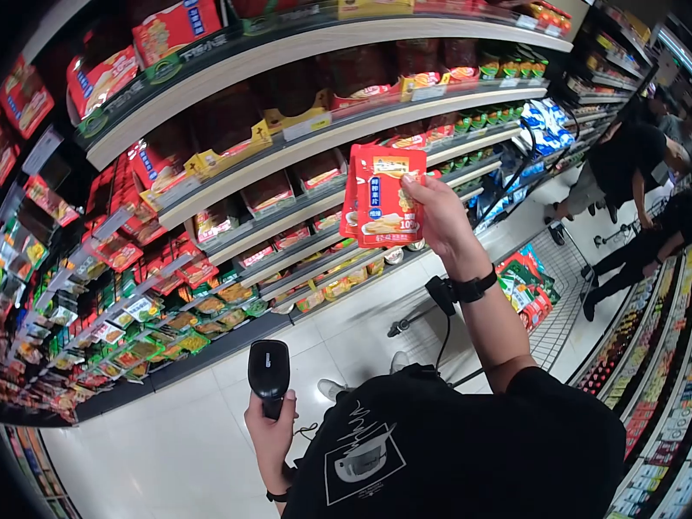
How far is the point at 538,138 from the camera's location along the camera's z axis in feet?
2.800

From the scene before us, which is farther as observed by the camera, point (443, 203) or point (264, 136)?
point (264, 136)

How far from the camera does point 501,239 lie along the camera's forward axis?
1.881 m

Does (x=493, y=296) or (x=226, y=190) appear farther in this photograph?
(x=226, y=190)

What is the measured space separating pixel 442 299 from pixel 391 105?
412mm

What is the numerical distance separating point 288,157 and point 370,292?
3.975 feet

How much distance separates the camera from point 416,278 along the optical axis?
158.1 cm

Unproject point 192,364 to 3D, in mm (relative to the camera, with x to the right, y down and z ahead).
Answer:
(-1000, 665, 1399)

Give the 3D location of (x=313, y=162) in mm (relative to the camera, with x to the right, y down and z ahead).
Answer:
(-85, -244, 635)

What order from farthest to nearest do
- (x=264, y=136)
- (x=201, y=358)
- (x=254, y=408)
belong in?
(x=201, y=358), (x=264, y=136), (x=254, y=408)

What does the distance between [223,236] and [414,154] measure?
1.598ft

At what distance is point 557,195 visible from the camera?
6.349 ft

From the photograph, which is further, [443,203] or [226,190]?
[226,190]

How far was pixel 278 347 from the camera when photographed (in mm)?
393

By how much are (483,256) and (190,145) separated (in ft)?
1.775

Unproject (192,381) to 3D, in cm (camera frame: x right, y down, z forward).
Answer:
(-100.2, 76.7, 136.3)

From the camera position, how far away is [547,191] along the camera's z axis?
198.8 cm

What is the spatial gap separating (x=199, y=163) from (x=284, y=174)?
26.0cm

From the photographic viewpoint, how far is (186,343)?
1.114 metres

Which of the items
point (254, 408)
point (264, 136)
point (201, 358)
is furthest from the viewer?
point (201, 358)

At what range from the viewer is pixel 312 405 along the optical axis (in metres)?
1.322

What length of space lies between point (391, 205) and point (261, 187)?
0.376 m

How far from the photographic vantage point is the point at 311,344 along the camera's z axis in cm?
152.1
